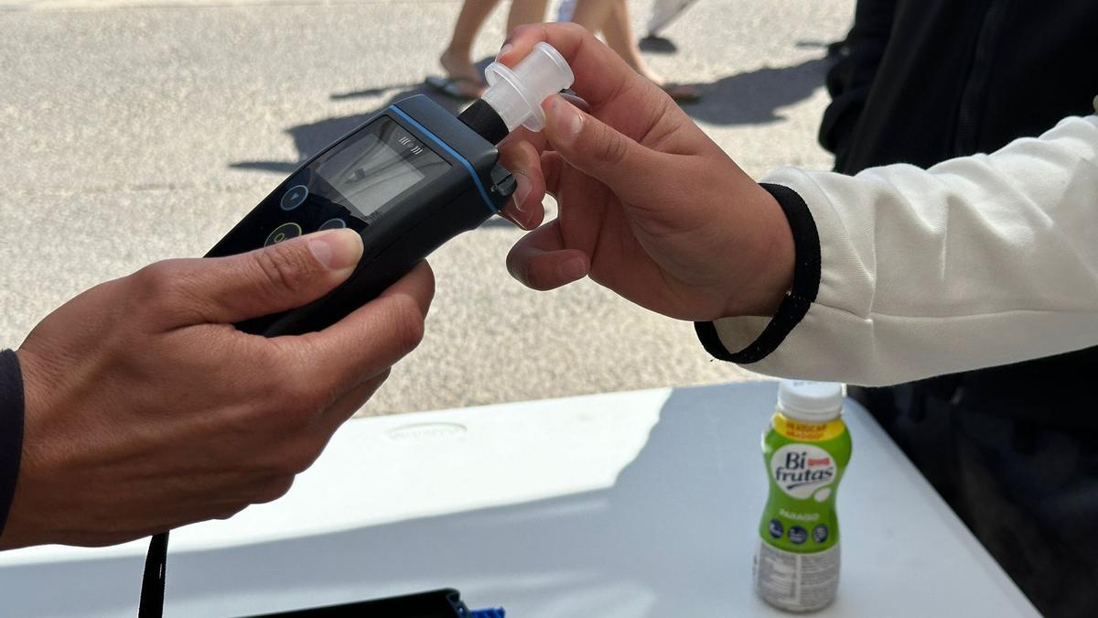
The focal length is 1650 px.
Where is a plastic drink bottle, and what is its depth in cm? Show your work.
Pixel: (801, 497)
Edge pixels: (792, 609), (811, 383)
Size in the image = √((811 - 792)² + (609 - 383)²) = 227 px
Physical size ≈ 13.2 cm
Depth = focal length × physical size / size in the image = 1650 × 13.2 / 227 = 95.9 cm
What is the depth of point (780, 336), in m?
0.933
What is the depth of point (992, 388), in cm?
110.3
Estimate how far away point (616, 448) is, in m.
1.124
